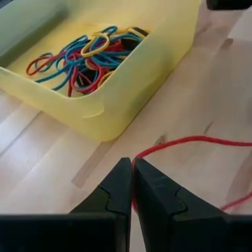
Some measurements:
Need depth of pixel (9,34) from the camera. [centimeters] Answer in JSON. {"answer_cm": 32.5}
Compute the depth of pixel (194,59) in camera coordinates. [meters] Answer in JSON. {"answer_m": 0.248}
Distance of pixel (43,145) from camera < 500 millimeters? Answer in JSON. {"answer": true}
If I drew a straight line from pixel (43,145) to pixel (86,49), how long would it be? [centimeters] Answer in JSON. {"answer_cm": 10.7}
